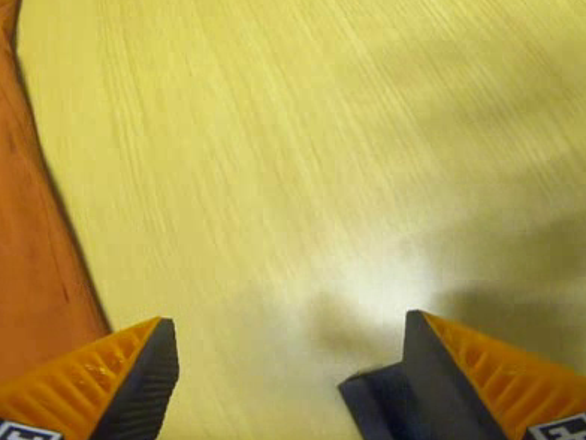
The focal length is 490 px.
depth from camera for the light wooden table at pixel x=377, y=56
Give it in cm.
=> Approx. 24.3 centimeters.
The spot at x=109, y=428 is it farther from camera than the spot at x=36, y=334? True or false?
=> False.
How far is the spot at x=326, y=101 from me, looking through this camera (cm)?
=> Approx. 25.0 centimeters.
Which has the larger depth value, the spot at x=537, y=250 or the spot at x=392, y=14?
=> The spot at x=392, y=14.
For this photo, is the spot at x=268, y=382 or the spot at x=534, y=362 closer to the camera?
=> The spot at x=534, y=362.
